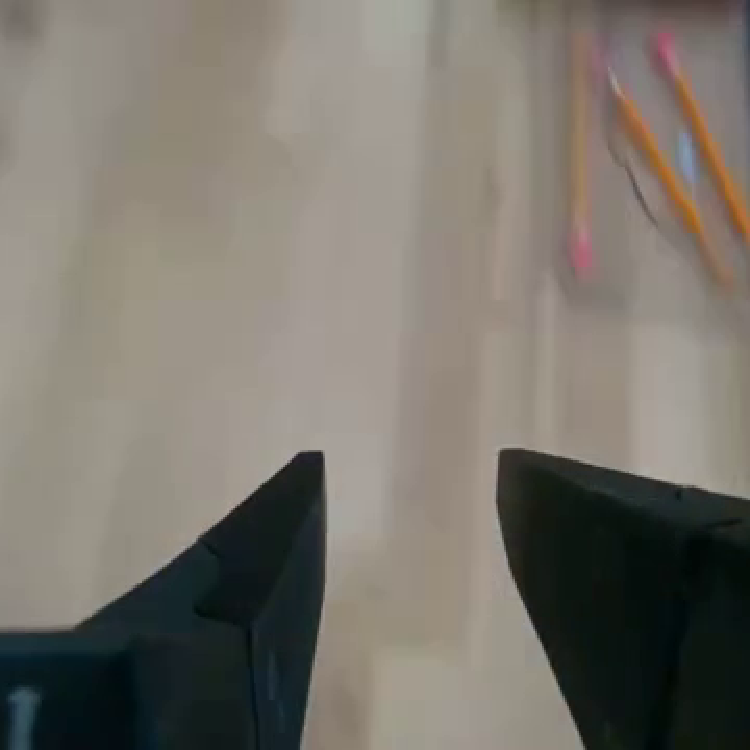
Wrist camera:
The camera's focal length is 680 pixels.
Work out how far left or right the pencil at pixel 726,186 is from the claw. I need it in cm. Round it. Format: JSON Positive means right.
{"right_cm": 23}

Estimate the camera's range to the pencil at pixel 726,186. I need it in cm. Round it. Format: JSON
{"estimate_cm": 44}

